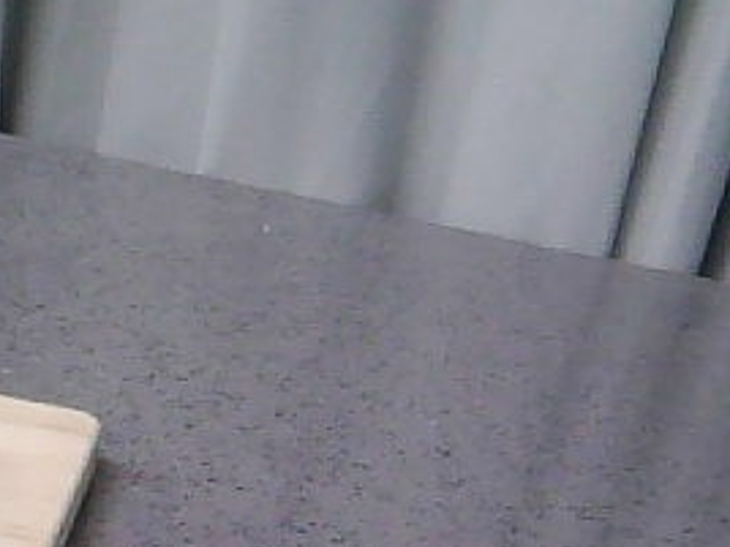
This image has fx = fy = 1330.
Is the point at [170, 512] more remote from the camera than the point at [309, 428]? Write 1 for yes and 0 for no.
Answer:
0
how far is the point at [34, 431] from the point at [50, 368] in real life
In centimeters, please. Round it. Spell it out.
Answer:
Eight centimetres.
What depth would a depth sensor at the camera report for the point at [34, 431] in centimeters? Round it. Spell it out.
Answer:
Forty-one centimetres.
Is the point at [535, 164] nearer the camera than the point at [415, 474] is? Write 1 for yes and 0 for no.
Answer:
0
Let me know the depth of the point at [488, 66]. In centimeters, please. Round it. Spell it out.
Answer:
Seventy-two centimetres.
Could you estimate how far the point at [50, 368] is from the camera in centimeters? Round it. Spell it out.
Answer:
Forty-nine centimetres.
